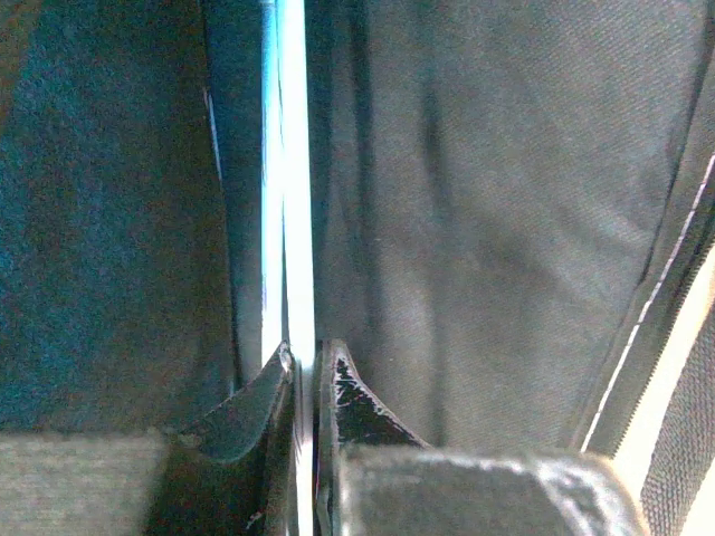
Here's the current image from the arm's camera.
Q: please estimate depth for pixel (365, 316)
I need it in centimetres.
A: 22.5
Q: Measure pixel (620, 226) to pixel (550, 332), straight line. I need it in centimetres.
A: 4.6
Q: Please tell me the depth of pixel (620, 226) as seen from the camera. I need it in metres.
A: 0.177
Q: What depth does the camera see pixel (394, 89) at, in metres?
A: 0.201
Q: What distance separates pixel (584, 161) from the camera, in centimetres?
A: 18.6
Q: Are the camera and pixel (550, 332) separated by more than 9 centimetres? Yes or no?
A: Yes
